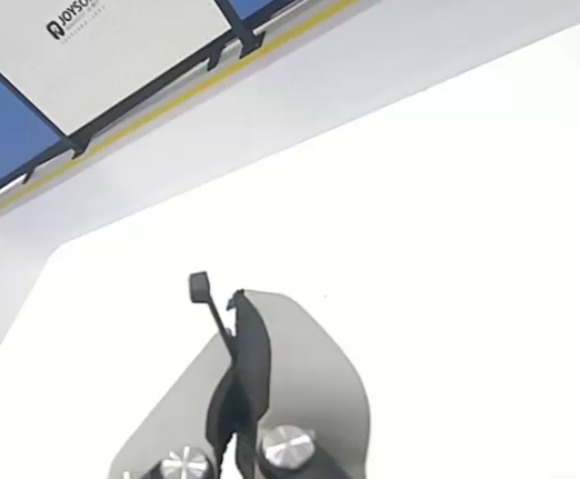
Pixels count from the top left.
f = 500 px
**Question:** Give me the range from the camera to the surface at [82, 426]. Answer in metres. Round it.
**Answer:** About 0.47 m.

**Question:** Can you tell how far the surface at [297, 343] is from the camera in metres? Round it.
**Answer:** About 0.10 m.

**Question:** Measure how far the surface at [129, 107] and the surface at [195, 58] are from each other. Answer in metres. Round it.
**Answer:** About 0.47 m.

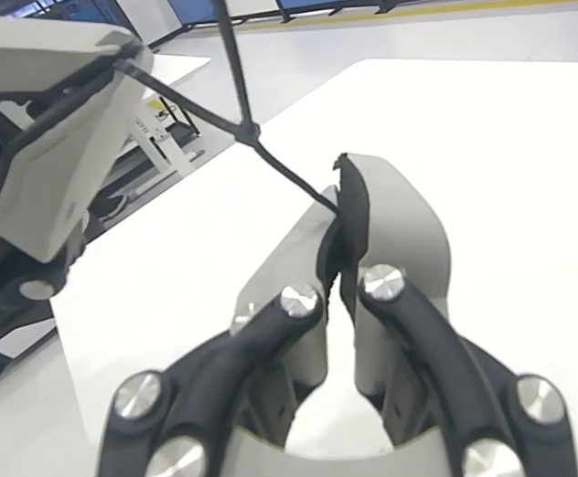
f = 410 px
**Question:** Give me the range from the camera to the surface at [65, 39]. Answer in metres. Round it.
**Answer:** About 0.09 m.

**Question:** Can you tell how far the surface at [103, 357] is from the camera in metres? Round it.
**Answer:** About 0.41 m.

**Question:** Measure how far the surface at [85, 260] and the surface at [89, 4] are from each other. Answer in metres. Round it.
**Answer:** About 3.48 m.

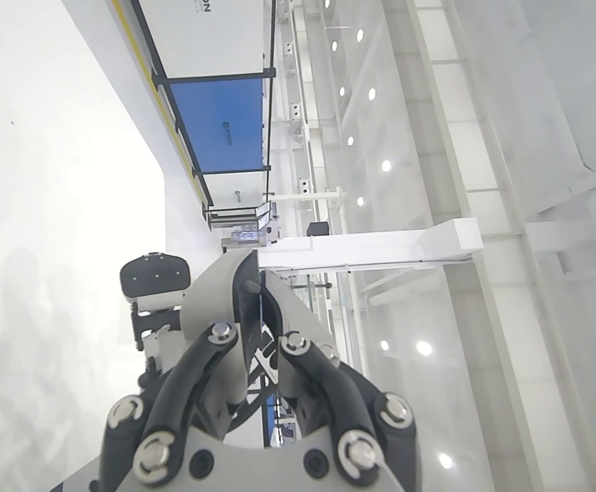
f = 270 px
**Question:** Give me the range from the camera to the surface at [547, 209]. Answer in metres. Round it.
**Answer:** About 2.97 m.

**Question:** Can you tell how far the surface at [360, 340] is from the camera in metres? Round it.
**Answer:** About 4.65 m.

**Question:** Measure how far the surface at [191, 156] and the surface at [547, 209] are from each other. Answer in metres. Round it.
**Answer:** About 3.43 m.

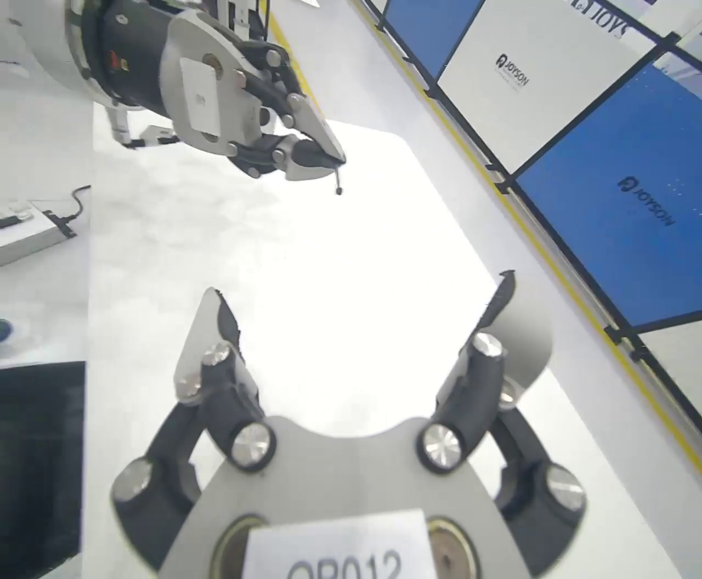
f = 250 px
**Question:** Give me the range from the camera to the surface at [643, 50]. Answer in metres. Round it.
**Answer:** About 1.30 m.

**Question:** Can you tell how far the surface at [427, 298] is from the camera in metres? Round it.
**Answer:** About 0.39 m.

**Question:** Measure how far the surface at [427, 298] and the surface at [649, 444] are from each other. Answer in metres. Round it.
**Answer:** About 1.76 m.

